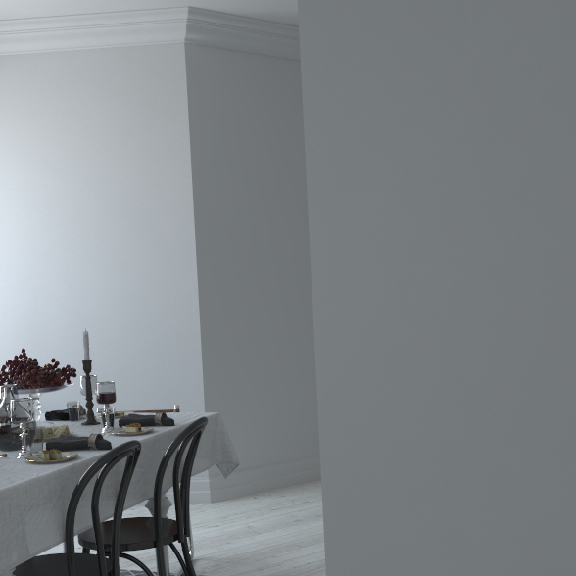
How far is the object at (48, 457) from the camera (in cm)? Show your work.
Opposite edges: (25, 458), (78, 455)
Real span ≈ 18.5 cm
Span in the image = sqrt((78 - 25)^2 + (458 - 455)^2) = 53 px
Focal length ≈ 870 px
Depth = focal length * real span / span in the image = 870 * 18.5 / 53 = 303.7 cm
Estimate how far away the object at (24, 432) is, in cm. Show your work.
Opposite edges: (16, 398), (26, 456)
Real span ≈ 21.5 cm
Span in the image = sqrt((26 - 16)^2 + (456 - 398)^2) = 59 px
Depth = focal length * real span / span in the image = 870 * 21.5 / 59 = 317.0 cm
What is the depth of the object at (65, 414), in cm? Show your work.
Opposite edges: (45, 413), (85, 412)
Real span ≈ 20.0 cm
Span in the image = sqrt((85 - 45)^2 + (413 - 412)^2) = 40 px
Depth = focal length * real span / span in the image = 870 * 20.0 / 40 = 435.0 cm
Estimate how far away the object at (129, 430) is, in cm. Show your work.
Opposite edges: (112, 431), (153, 431)
Real span ≈ 17.2 cm
Span in the image = 153 - 112 = 41 px
Depth = focal length * real span / span in the image = 870 * 17.2 / 41 = 365.0 cm
